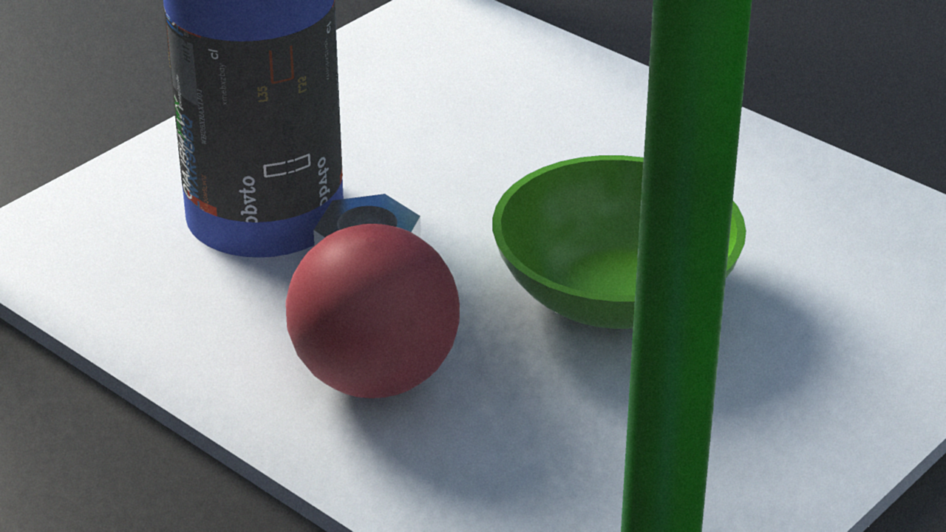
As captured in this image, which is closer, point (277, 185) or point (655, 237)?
point (655, 237)

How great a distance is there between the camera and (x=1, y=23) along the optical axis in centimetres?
84.7

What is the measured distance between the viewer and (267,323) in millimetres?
672

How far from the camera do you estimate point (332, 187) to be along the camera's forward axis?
70.4 cm

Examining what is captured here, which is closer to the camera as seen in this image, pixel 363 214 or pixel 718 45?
pixel 718 45

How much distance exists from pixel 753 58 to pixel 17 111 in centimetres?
29.5

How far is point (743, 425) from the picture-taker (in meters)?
0.631

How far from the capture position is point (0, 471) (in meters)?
0.624

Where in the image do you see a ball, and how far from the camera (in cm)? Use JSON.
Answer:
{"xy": [372, 310], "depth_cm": 60.6}

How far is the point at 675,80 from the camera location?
0.408 m

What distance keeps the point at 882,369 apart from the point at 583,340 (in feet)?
0.318

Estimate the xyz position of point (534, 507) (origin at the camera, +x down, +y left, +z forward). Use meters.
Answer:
(0.072, -0.018, 0.601)

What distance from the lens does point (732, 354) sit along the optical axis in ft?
2.163

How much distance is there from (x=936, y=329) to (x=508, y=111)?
0.636ft

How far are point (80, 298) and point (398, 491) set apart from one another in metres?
0.146

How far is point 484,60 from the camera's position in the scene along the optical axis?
81.0 cm

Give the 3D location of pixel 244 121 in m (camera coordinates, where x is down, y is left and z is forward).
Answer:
(-0.048, 0.076, 0.669)

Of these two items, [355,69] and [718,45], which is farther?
[355,69]
